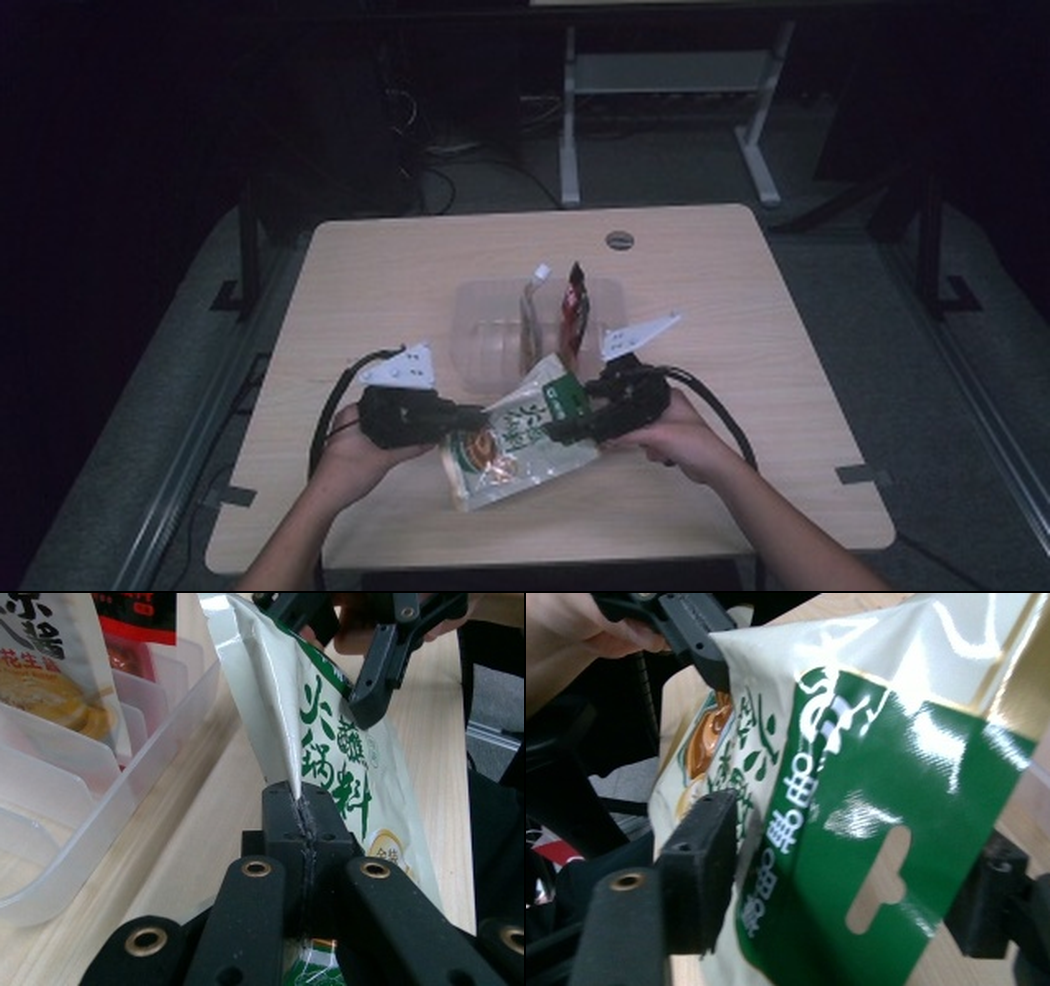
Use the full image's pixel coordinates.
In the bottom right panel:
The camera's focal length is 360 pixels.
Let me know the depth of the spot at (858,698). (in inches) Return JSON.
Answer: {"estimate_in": 3}
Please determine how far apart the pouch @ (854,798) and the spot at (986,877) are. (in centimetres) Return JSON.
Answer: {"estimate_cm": 3}
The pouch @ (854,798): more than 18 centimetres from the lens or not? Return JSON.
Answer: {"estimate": false}
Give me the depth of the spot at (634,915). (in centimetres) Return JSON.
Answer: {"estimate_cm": 6}
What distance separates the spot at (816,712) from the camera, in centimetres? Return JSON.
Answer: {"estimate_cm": 9}
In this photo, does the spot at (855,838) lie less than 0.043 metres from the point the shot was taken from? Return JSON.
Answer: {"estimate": false}
